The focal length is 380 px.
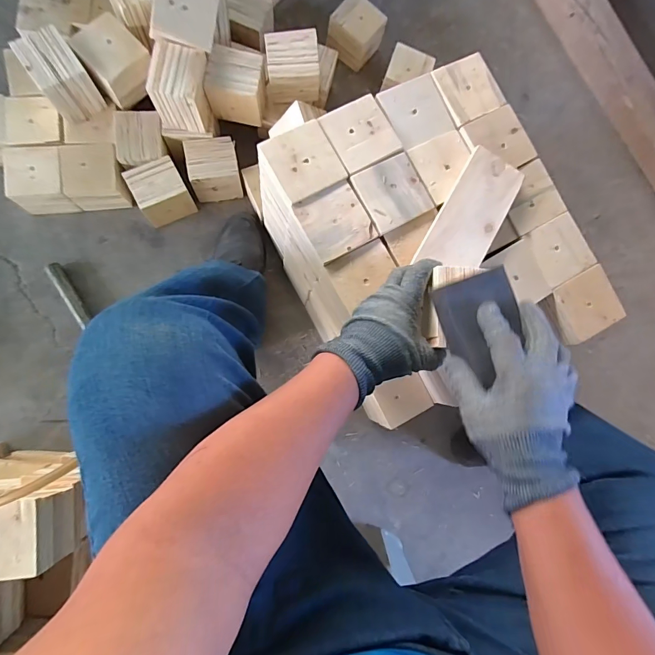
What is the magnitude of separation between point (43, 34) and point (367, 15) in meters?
0.616

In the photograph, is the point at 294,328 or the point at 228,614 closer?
the point at 228,614

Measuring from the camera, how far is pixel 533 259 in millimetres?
557

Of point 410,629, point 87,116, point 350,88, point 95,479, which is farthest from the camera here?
point 350,88

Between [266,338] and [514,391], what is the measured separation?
0.559 meters

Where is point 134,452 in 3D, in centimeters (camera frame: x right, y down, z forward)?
(-14.1, 9.2, 28.2)

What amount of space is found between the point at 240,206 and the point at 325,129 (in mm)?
343

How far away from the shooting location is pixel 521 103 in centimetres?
94.9

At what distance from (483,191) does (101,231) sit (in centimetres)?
72.8

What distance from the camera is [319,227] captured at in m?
0.524

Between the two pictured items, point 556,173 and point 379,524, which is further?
point 556,173

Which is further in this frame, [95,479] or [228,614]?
[95,479]

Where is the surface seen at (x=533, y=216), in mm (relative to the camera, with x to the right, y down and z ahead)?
(313, -166, 575)

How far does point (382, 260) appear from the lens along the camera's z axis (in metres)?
0.531

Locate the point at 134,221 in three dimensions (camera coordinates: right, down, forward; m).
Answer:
(-0.395, -0.217, 0.813)

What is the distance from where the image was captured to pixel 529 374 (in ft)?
1.102

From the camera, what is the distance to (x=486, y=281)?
0.395 meters

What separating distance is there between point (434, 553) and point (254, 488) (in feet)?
2.281

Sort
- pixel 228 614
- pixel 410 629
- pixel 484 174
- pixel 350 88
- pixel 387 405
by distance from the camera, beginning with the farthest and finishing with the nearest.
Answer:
pixel 350 88, pixel 387 405, pixel 484 174, pixel 410 629, pixel 228 614

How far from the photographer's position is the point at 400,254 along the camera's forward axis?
0.540 m

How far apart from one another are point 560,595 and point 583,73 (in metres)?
1.179

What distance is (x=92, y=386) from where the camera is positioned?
283 mm

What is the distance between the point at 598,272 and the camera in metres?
0.570
